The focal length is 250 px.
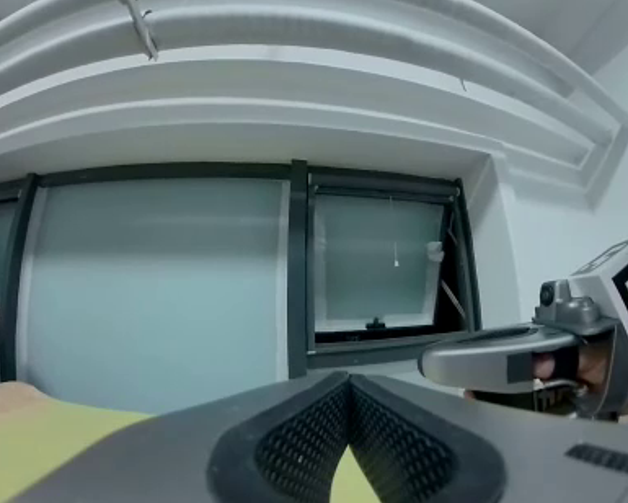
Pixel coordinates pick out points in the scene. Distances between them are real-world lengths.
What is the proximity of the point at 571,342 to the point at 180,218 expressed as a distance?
135.9 cm

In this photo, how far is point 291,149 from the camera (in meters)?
1.070

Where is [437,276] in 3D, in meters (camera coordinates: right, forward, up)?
(0.739, 1.351, -0.151)

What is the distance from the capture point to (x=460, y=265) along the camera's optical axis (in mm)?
1159

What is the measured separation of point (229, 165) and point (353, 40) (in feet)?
2.566

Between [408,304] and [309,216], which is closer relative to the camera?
[309,216]

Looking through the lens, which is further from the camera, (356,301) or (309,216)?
(356,301)

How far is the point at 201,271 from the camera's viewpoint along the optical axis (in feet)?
3.643

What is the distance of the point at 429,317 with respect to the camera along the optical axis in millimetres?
1370

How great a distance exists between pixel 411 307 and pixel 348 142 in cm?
99.4

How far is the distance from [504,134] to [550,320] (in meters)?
1.435

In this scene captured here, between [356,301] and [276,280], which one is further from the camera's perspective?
[356,301]

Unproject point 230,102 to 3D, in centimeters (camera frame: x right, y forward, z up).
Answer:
(-36.1, 94.2, 62.5)

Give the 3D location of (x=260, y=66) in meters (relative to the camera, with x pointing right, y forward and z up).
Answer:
(-0.231, 0.855, 0.735)

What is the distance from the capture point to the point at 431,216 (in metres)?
1.339

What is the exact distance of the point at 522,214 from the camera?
36.91 inches

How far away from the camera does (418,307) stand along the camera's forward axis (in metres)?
1.380

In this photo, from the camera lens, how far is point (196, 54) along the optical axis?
31.65 inches

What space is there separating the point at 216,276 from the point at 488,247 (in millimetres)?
1303

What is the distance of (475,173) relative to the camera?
1.101 meters

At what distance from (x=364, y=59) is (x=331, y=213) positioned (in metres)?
0.743
